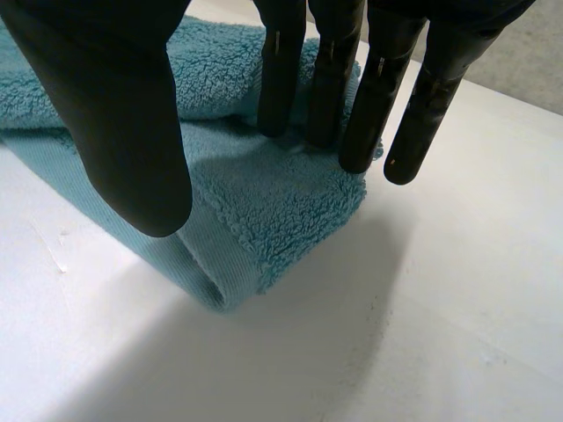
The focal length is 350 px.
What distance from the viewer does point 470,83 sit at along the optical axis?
54.6 cm

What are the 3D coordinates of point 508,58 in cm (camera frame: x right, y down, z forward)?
(35.6, -23.1, 52.9)

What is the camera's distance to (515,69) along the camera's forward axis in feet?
1.741

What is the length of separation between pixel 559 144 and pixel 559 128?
2.15 inches

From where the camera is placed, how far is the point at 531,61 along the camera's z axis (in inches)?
20.39

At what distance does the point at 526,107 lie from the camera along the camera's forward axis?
0.517 metres

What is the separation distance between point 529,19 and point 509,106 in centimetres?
12.6

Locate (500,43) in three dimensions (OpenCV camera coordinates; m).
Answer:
(0.340, -0.253, 0.526)

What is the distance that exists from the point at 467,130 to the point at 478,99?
0.109 m

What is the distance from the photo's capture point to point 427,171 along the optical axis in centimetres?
36.0

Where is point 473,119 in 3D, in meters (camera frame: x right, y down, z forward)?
(0.259, -0.118, 0.456)

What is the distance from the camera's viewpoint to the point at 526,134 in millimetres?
454

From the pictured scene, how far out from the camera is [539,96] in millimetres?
533

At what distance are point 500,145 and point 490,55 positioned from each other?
20.8cm

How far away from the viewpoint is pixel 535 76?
0.523 meters

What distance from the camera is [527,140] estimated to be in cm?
44.3
